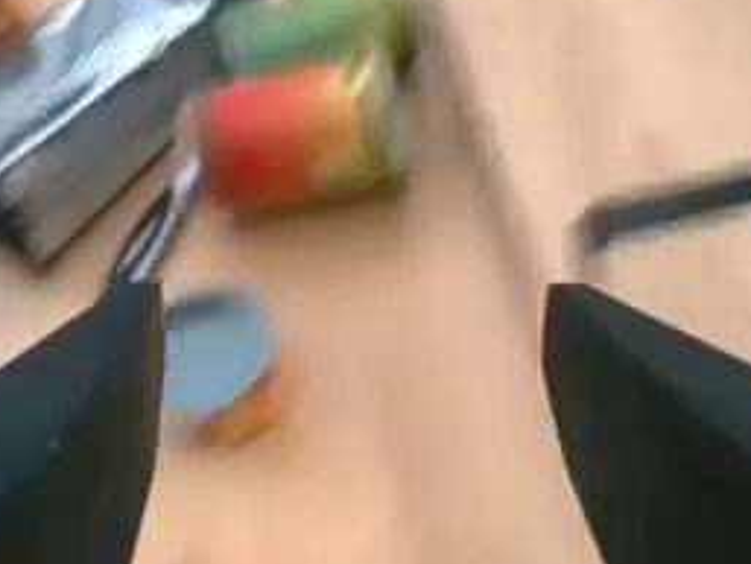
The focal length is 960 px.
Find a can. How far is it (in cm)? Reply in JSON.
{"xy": [296, 135], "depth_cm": 45.1}
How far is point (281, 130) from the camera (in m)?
0.452
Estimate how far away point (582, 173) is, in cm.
38.8
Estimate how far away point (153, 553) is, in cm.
37.7
